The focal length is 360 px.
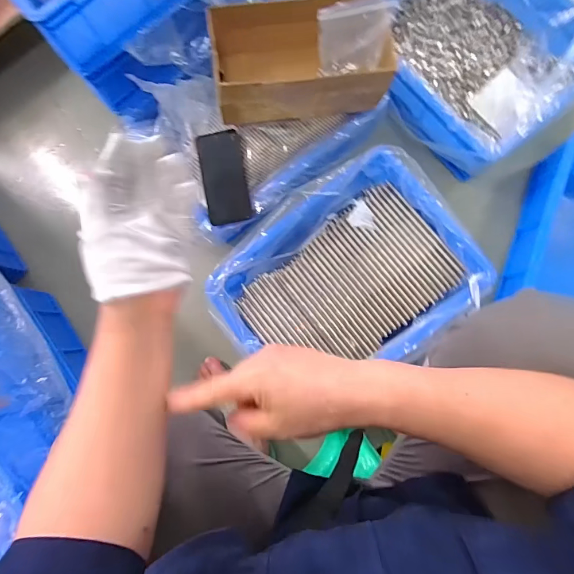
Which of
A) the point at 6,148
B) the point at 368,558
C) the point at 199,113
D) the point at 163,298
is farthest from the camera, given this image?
the point at 6,148

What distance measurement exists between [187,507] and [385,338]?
1.372ft

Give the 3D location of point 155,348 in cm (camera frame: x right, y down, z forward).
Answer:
(-10.3, 4.8, 27.4)

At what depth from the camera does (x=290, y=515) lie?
1.169 feet

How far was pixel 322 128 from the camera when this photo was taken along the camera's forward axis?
0.65 metres

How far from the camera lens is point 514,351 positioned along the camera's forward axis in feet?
1.16

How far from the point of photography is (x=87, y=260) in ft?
0.82

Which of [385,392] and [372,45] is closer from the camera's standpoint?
[385,392]

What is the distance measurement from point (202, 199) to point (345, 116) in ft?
0.98

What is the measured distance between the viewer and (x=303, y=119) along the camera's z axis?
635 mm

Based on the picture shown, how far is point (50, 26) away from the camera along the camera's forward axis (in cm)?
48.8

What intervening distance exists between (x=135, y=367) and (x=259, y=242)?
38.2cm

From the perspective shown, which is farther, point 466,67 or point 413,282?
point 466,67

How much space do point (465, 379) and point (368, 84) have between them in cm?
53.6

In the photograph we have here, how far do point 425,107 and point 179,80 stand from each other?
45.7cm

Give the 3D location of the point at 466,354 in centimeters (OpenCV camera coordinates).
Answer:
(17.7, 6.6, 35.9)

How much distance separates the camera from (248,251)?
608 mm

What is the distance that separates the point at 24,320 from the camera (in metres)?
0.52

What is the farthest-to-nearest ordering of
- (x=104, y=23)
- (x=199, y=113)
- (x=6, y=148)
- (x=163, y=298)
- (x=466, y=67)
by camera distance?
1. (x=6, y=148)
2. (x=466, y=67)
3. (x=199, y=113)
4. (x=104, y=23)
5. (x=163, y=298)

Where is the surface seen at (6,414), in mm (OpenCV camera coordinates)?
(-369, 167, 453)

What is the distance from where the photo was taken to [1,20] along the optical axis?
2.468 feet

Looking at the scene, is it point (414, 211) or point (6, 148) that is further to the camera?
point (6, 148)

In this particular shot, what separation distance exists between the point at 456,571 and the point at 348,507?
144mm
